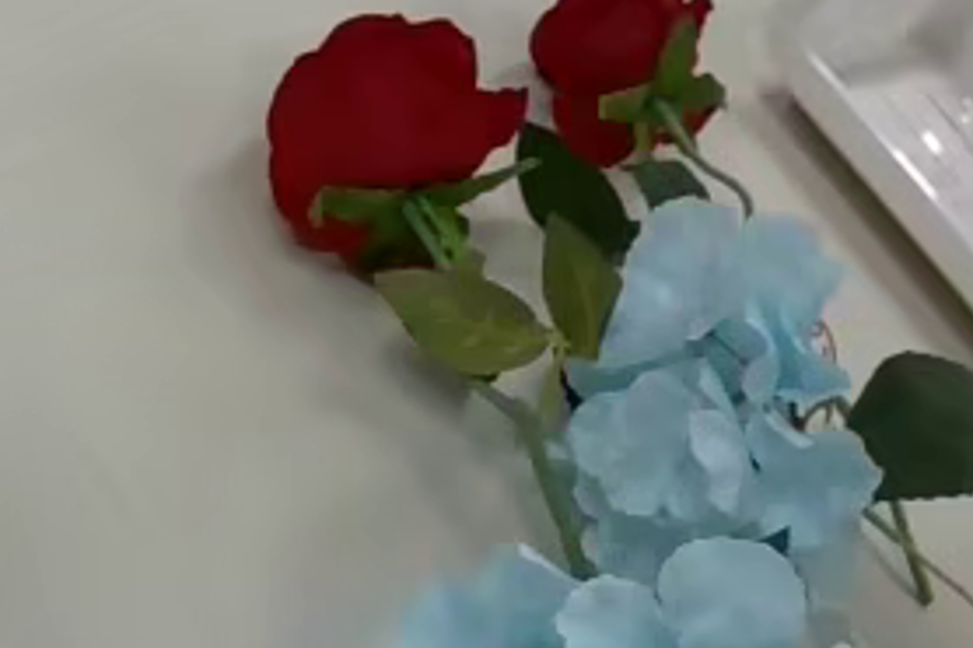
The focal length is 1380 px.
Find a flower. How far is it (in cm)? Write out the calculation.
Pixel: (362, 99)
Opposite edges: (278, 202), (472, 47)
Apparent size = sqrt((472 - 278)^2 + (202 - 47)^2) = 248 px
Actual size: about 8.6 cm
Distance = focal length * actual size / apparent size = 1380 * 8.6 / 248 = 47.9 cm
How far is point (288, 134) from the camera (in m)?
0.46
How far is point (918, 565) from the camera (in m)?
0.58
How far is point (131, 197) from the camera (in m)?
0.44
